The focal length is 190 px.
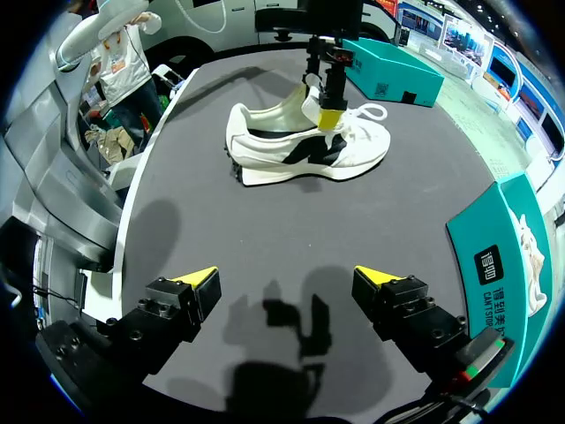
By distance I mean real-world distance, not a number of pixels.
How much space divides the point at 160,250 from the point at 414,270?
16.17 inches

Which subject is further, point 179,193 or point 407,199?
point 179,193

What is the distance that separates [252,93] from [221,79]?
0.233 meters

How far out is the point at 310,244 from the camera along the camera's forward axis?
25.7cm

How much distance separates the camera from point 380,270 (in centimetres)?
23.0

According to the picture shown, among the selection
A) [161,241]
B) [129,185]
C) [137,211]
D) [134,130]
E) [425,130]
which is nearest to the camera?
[161,241]

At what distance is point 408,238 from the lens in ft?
0.814

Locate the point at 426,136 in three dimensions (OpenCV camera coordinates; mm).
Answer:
(372, -177, 371)

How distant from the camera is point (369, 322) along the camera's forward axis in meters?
0.195

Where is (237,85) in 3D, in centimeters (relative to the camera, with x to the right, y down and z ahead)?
(-16.6, -39.6, 52.3)

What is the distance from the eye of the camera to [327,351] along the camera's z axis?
181 mm

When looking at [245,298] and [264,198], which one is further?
[264,198]

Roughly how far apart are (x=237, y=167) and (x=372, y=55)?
0.462 metres

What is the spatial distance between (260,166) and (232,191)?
0.227ft

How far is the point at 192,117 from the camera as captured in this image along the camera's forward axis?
0.442 metres

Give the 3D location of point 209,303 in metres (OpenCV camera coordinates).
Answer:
(-0.045, 0.058, 0.091)

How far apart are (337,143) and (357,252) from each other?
0.552ft

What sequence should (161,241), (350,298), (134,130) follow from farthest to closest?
(134,130) > (161,241) > (350,298)

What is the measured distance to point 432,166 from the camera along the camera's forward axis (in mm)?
319

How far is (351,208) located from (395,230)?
0.082 metres

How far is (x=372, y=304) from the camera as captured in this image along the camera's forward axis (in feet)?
0.263

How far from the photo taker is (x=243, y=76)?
56.5 centimetres
